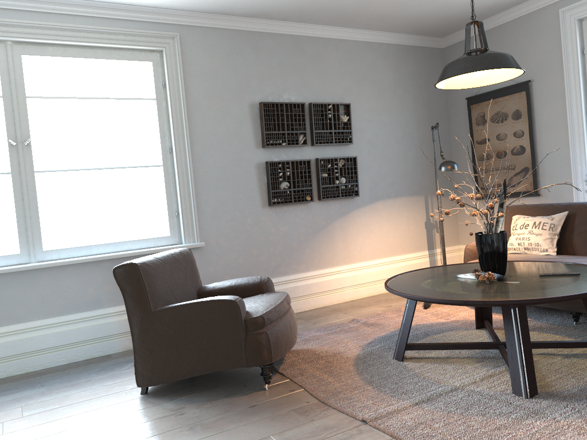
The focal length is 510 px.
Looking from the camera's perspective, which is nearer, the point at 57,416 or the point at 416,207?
the point at 57,416

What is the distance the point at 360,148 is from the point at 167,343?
3.11 meters

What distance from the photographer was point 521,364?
2466 millimetres

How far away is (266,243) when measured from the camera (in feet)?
15.5

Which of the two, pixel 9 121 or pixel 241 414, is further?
pixel 9 121

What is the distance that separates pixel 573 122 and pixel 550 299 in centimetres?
290

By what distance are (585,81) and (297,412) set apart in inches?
156

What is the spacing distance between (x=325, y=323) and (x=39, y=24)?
3214mm

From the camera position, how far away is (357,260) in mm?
5228

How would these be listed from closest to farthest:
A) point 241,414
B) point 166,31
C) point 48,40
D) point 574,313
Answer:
point 241,414 < point 574,313 < point 48,40 < point 166,31

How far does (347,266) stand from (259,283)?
1851 millimetres

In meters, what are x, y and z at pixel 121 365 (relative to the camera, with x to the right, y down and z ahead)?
(-1.23, 1.07, 3.63)

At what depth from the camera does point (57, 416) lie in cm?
280

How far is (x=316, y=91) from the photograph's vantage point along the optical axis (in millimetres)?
5020

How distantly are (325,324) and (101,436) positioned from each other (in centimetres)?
215

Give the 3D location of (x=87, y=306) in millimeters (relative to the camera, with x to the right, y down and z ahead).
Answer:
(-1596, 694, 3937)

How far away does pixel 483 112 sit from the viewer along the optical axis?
17.8ft

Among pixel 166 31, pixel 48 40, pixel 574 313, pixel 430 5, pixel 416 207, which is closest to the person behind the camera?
pixel 574 313

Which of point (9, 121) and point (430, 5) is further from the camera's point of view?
point (430, 5)

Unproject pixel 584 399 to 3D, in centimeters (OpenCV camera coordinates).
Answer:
(135, 85, 235)

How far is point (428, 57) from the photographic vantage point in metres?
5.77

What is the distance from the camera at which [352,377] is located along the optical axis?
2.92 m

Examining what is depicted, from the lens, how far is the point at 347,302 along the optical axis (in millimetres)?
5033
